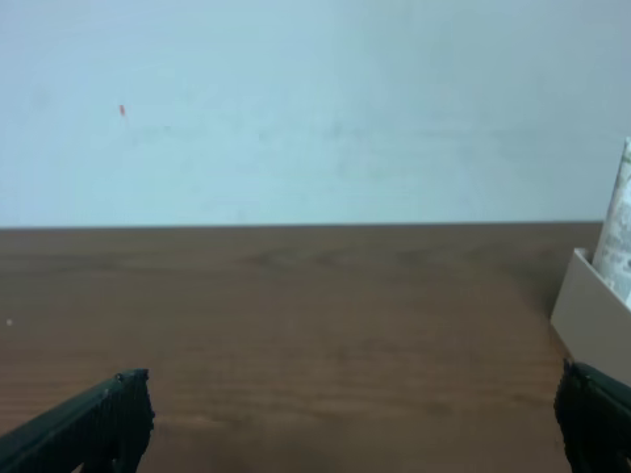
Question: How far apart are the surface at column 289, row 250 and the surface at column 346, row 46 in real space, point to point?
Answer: approx. 27.0cm

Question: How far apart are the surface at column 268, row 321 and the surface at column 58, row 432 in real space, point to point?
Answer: approx. 38.3cm

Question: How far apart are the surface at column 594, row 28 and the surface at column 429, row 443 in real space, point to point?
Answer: approx. 54.8cm

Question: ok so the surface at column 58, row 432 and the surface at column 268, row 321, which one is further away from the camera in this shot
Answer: the surface at column 268, row 321

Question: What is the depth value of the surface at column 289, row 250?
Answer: approx. 58.0cm

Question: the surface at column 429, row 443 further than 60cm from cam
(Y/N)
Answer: N

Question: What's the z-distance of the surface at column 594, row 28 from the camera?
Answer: approx. 52.3cm

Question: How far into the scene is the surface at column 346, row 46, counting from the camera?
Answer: approx. 52.9cm

